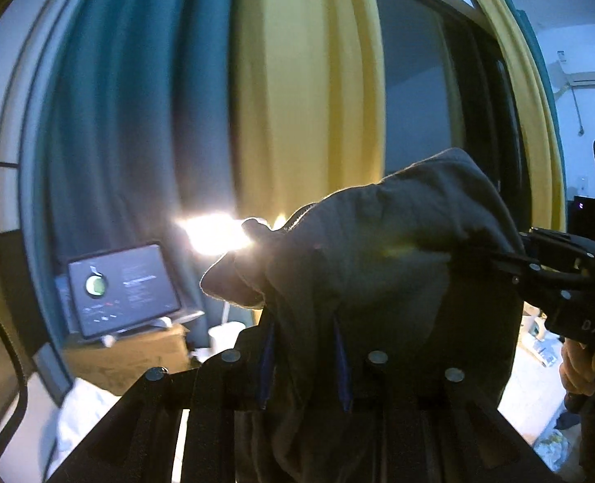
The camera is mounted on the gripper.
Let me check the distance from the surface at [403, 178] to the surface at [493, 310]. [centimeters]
Approx. 9.6 cm.
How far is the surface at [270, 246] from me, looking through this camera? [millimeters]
Approx. 109 mm.
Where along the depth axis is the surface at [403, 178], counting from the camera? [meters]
Approx. 0.137 m.
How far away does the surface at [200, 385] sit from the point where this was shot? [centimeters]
Approx. 6.3 cm.
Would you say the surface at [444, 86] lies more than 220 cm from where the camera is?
No.
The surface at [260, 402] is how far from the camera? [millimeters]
Approx. 65 mm.
